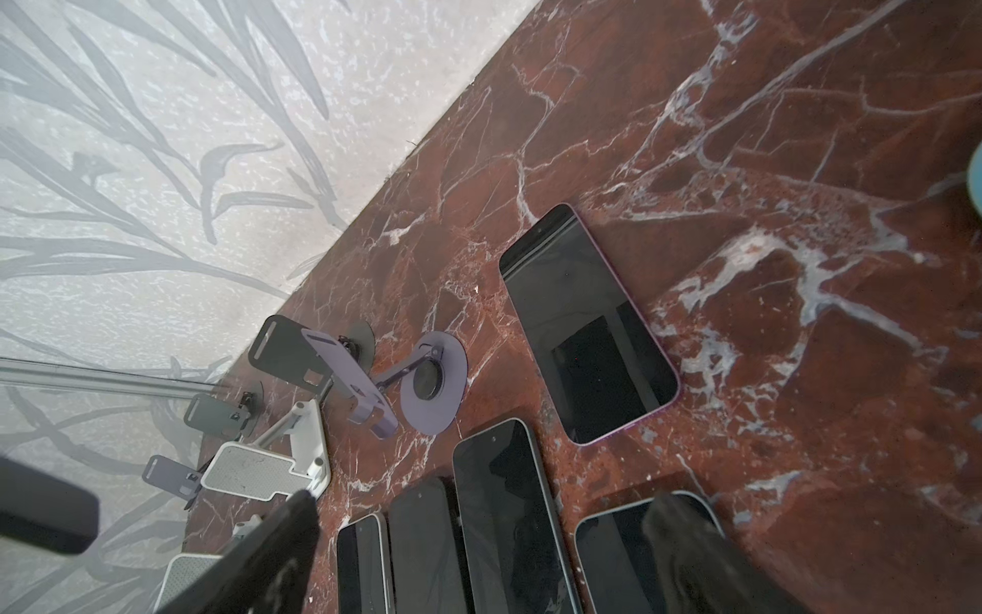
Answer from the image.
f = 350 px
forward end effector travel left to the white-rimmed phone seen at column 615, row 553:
0.044 m
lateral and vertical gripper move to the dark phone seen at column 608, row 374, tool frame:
right: 0.074 m, then down: 0.034 m
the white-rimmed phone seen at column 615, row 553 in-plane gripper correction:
right: 0.068 m, then down: 0.094 m
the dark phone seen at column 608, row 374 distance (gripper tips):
0.132 m
